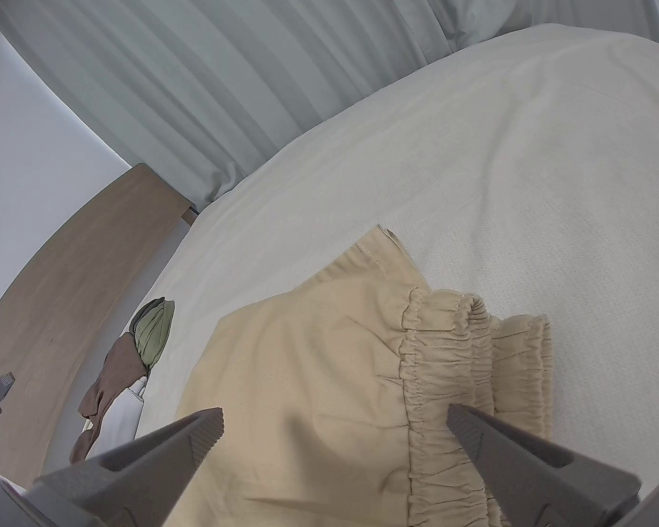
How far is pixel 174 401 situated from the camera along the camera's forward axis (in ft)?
0.847

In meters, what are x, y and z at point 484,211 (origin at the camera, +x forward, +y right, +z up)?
(0.160, 0.112, 0.039)

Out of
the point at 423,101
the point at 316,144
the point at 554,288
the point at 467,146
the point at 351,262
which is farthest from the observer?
the point at 316,144

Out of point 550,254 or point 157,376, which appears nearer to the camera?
point 550,254

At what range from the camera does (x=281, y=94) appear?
968mm

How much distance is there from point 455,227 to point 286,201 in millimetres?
356

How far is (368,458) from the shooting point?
0.295 ft

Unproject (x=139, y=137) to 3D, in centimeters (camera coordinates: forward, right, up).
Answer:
(101.3, -97.6, 67.1)

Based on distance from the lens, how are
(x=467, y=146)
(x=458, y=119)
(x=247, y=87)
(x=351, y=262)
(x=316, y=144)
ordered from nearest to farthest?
(x=351, y=262) → (x=467, y=146) → (x=458, y=119) → (x=316, y=144) → (x=247, y=87)

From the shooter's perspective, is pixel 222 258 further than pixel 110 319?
No

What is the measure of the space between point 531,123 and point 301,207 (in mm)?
329

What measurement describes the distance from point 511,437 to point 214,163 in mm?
1421

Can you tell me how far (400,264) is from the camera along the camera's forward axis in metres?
0.169

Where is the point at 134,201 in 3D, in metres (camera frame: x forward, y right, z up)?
(1.022, -0.969, 0.331)

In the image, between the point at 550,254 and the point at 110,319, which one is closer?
the point at 550,254

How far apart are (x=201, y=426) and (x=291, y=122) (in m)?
1.223

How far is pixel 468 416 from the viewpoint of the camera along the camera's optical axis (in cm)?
7.0

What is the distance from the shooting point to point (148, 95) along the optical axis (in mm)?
898

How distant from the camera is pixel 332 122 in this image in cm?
86.0

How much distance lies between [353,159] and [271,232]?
187mm

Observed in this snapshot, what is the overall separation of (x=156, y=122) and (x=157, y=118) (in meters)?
0.022

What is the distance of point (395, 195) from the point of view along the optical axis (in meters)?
0.251

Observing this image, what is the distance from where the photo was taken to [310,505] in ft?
0.280
